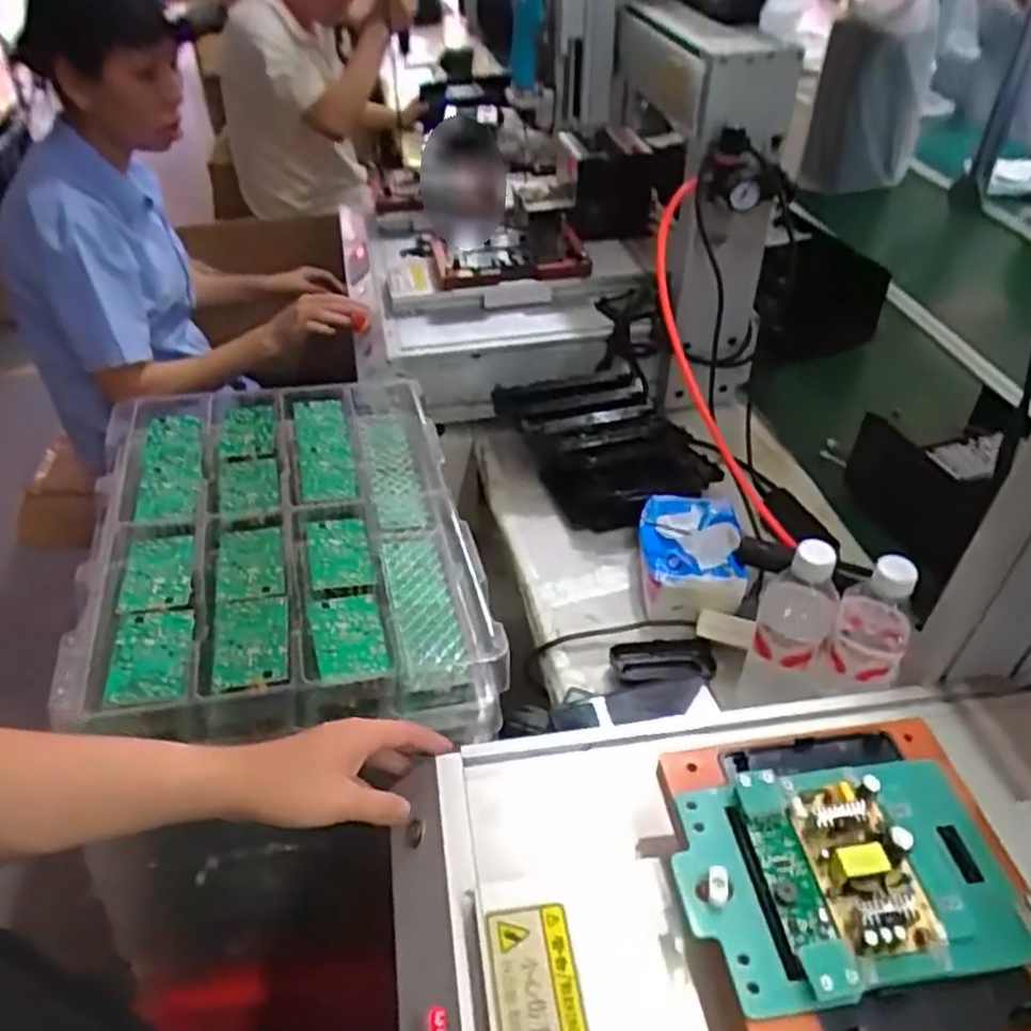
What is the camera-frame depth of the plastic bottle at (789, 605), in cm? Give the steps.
Edge pixels: (814, 539), (782, 670)
Physical size across the view ≈ 12.4 cm
Size in the image = √((814 - 782)² + (670 - 539)²) = 135 px
Focal length ≈ 810 px
Distance from the camera = focal length · physical size / size in the image = 810 · 12.4 / 135 = 74.4 cm
